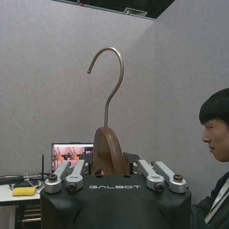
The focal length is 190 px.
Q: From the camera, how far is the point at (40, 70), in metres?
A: around 1.481 metres
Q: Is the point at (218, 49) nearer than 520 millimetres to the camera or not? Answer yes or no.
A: no
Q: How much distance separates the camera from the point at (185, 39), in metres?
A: around 1.465 metres
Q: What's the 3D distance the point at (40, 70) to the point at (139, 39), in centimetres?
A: around 98.2 centimetres
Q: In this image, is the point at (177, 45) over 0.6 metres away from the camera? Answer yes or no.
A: yes
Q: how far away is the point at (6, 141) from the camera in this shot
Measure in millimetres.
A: around 1363 millimetres
